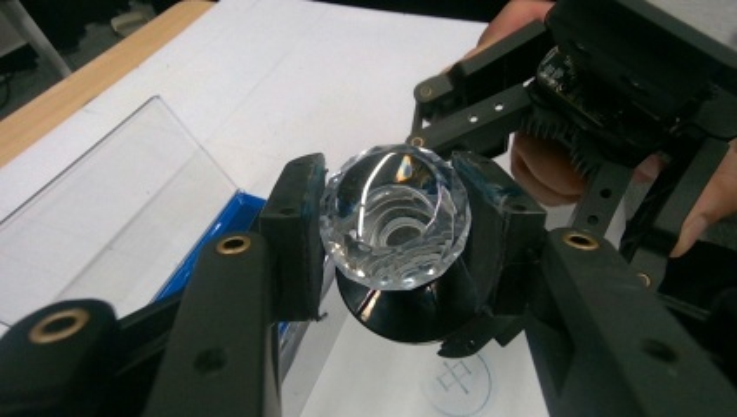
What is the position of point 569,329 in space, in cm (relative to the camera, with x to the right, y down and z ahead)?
(3.5, 2.1, 6.5)

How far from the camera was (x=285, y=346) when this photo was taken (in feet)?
0.72

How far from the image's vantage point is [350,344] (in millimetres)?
223

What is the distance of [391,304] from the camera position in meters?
0.11

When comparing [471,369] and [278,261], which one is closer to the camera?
[278,261]

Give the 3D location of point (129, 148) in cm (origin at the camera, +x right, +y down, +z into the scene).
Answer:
(-13.8, -3.5, 21.6)

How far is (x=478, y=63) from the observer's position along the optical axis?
0.14 metres

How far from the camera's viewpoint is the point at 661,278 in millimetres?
117

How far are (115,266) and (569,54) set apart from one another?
293mm

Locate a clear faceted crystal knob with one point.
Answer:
(395,228)

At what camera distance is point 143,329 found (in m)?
0.07

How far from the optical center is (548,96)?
137 mm

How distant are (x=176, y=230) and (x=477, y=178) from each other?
25.0 cm

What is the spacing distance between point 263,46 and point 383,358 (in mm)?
373

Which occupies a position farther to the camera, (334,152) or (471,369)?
(334,152)

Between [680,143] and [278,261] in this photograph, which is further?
[680,143]

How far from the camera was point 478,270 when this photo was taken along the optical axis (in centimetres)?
9.5

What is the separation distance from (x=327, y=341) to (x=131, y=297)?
5.30 inches
